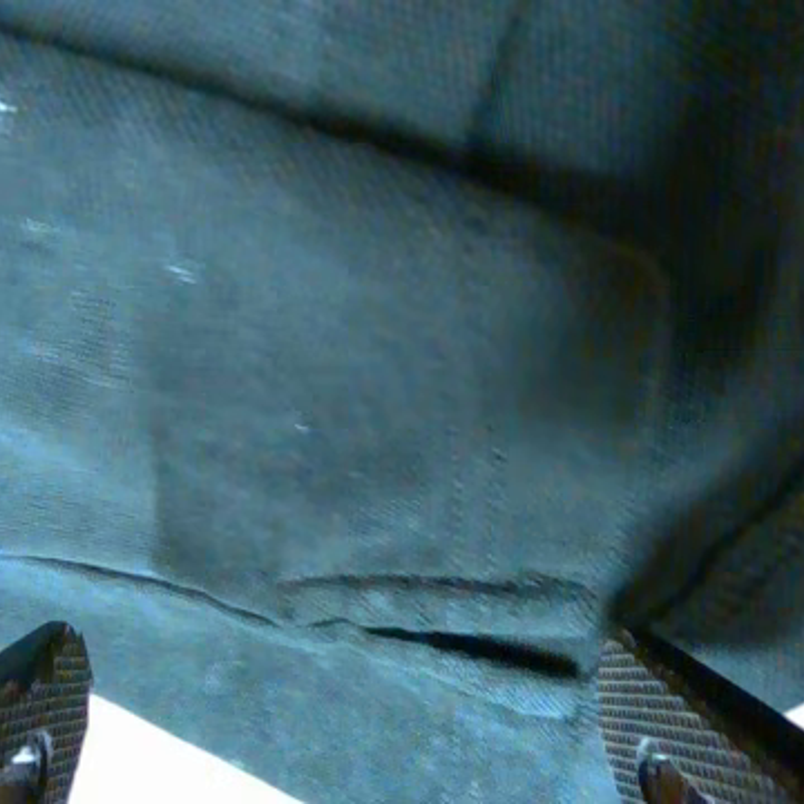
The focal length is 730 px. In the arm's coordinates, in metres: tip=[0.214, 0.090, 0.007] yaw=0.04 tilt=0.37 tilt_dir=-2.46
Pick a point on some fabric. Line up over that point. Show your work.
Fabric: pixel (316, 342)
Where the gripper would land: (366, 593)
Error right in the picture ≈ -0.007 m
Error up in the picture ≈ 0.040 m
Picture right, in the arm's axes = (cos(yaw), sin(yaw)) = (cos(0.04), sin(0.04)) = (0.999, 0.040)
Picture up, in the arm's axes = (-sin(yaw), cos(yaw)) = (-0.040, 0.999)
Move = error right × picture right + error up × picture up = -0.007 × (0.999, 0.040) + 0.040 × (-0.040, 0.999) = (-0.009, 0.040) m
Goal = tip + move = (0.214, 0.090) + (-0.009, 0.040) = (0.205, 0.130) m
Length of the move = √((-0.009)² + 0.040²) = 0.041 m
Already lined up (within 0.02 m)? 0.041 ≥ 0.02, so no
